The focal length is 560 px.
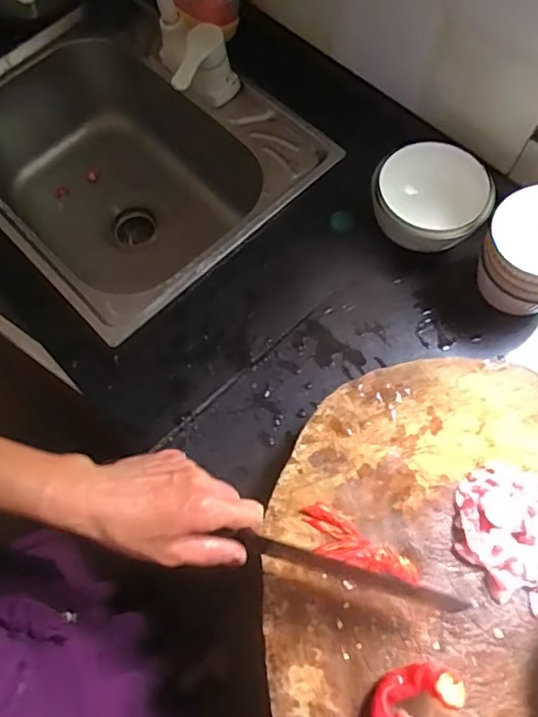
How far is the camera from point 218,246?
2.348ft

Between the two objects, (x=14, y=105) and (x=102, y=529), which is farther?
(x=14, y=105)

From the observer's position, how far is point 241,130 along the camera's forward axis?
0.79 meters

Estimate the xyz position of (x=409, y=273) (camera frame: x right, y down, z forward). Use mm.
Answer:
(170, -104, 693)

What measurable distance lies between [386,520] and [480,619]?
0.11 meters

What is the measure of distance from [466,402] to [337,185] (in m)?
0.34

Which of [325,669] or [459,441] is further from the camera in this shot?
[459,441]

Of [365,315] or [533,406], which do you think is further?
[365,315]

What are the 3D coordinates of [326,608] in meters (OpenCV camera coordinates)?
(0.048, 0.214, 0.490)

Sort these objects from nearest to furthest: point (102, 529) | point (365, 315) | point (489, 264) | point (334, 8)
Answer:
point (102, 529) < point (489, 264) < point (365, 315) < point (334, 8)

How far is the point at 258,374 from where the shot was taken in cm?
64.9

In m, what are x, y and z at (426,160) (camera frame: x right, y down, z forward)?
(0.188, -0.239, 0.684)

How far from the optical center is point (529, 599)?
48.5 centimetres

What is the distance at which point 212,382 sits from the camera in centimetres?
65.6

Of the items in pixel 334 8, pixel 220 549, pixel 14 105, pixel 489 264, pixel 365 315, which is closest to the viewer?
pixel 220 549

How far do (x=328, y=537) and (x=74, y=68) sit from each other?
0.82m

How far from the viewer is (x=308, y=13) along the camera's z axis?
2.856 ft

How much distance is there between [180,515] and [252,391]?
0.26 m

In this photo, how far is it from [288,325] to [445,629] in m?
0.35

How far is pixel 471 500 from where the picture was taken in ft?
1.68

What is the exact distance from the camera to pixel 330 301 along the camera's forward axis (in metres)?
0.69

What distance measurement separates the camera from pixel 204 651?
92.3 cm

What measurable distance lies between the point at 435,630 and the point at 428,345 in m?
0.31
